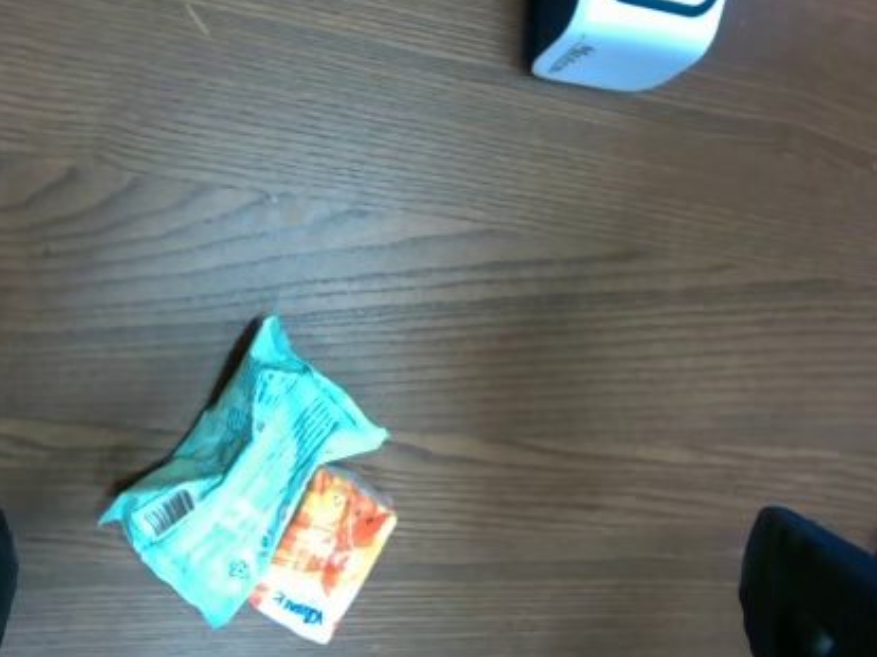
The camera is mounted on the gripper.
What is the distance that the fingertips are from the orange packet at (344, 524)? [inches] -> 10.2
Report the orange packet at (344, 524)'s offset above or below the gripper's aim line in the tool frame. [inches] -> down 7.0
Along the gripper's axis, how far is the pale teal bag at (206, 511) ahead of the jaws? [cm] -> 17.4
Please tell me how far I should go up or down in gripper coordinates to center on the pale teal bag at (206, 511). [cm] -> down 15.6
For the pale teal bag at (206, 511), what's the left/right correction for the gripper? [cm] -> left 7.5
